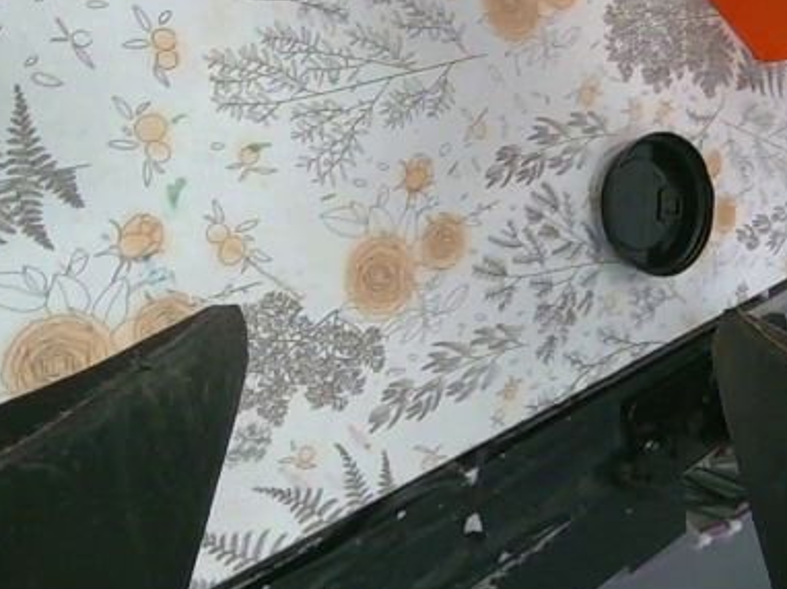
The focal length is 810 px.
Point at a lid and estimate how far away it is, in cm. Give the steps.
Position in the image: (658, 194)
Edge pixels: (656, 134), (656, 274)
Apparent span = 274 - 134 = 140 px
Physical span ≈ 9.0 cm
Distance = focal length * physical span / apparent span = 810 * 9.0 / 140 = 52.1 cm
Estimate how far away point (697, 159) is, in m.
0.526
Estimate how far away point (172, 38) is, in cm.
32.9
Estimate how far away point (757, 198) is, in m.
0.621
